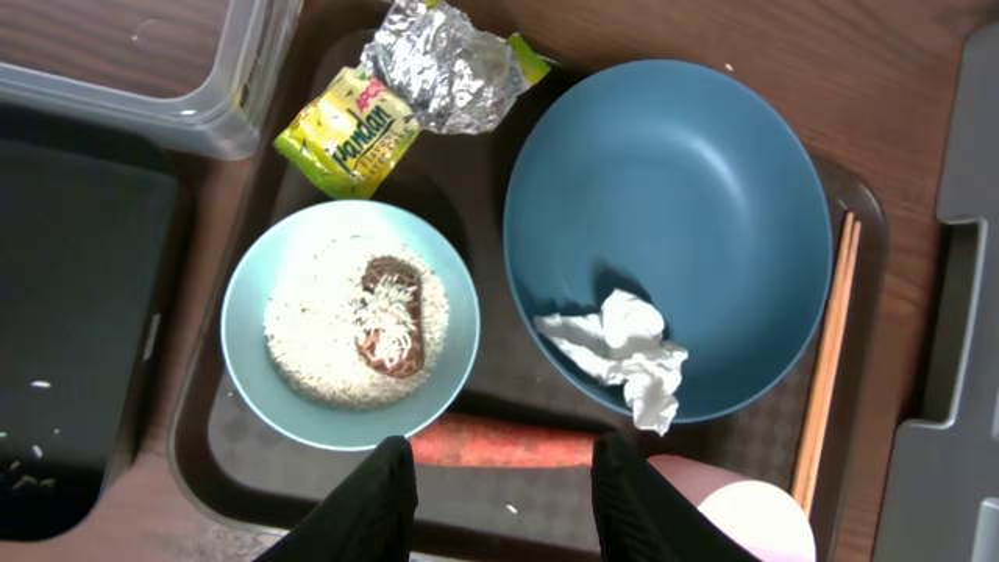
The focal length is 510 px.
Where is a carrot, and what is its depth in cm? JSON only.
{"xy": [465, 442], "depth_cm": 26.9}
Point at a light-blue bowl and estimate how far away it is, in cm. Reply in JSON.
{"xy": [323, 426], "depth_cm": 25.1}
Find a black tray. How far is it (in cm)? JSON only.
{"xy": [255, 476], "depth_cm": 27.4}
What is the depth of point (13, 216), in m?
0.255
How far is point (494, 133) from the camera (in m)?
0.311
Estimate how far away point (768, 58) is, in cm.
36.0
